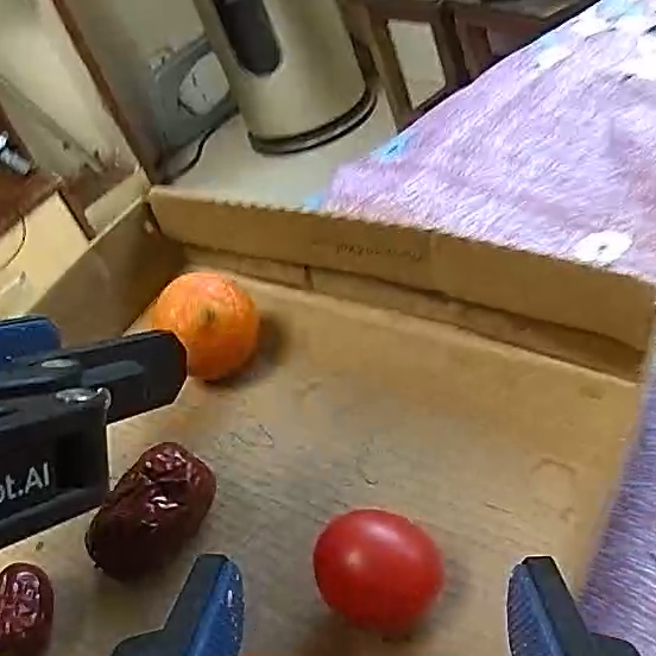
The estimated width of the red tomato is 0.033m.
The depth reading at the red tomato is 0.171m.
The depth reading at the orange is 0.243m.
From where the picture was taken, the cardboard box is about 0.227m away.
